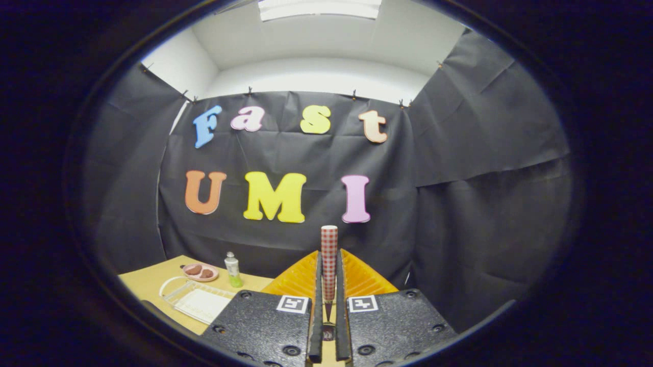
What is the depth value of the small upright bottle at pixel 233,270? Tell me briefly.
About 54.3 centimeters.

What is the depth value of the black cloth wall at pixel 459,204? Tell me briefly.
About 55.7 centimeters.

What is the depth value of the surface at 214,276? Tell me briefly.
About 55.1 centimeters.

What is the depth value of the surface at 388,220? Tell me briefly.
About 93.4 centimeters.

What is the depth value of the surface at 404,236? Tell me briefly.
About 90.8 centimeters.

